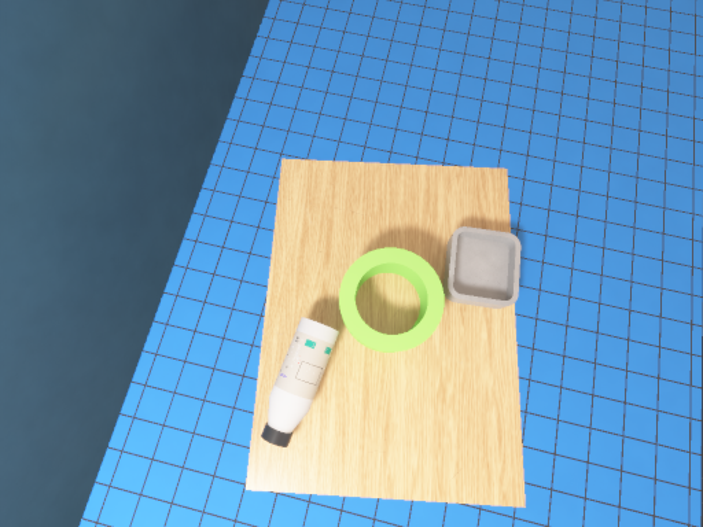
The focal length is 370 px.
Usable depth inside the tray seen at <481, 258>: 1.9 centimetres
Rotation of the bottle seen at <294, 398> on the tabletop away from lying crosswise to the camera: 69 deg
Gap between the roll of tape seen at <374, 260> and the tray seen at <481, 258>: 1.2 centimetres
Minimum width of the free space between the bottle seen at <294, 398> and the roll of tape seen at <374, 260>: 1.0 centimetres
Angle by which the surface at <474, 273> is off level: 0 deg
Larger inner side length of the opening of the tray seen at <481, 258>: 7.4 centimetres
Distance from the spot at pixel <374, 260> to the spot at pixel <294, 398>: 16.2 centimetres
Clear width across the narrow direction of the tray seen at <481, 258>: 6.6 centimetres
